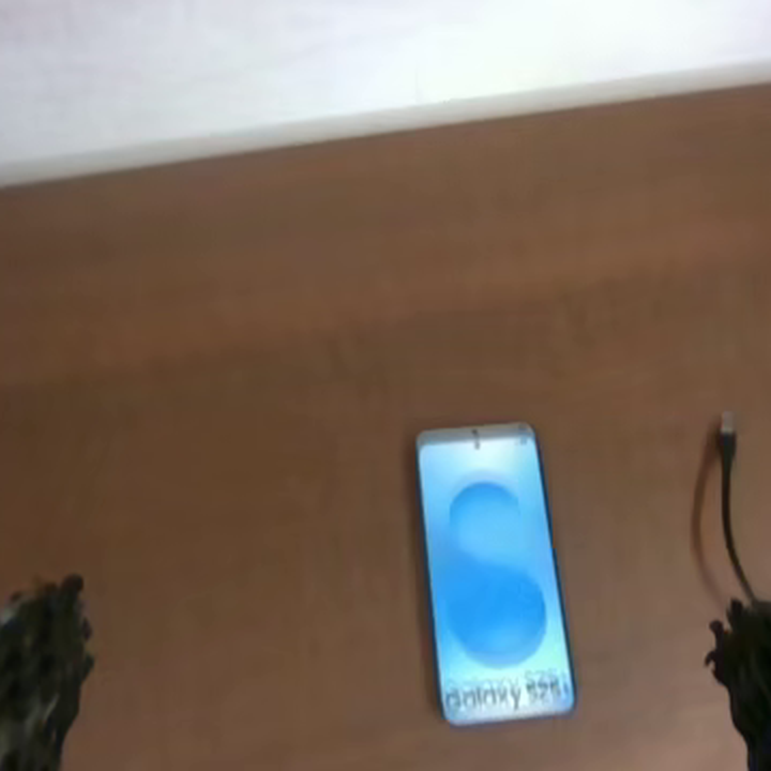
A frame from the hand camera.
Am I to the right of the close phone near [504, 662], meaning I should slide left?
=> no
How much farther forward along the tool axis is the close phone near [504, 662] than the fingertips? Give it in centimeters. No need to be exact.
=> 21 cm
